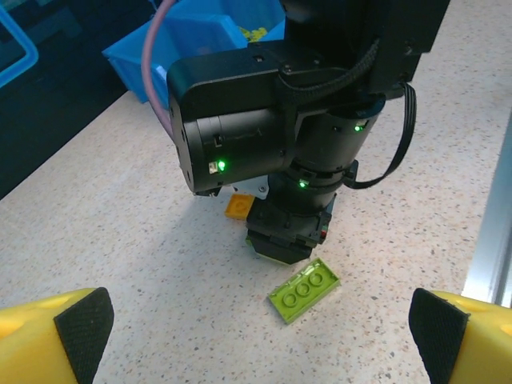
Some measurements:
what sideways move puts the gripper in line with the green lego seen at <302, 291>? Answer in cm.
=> Right by 4.1cm
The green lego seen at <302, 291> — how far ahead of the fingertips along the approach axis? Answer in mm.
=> Around 157mm
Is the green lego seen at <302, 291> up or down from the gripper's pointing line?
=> Down
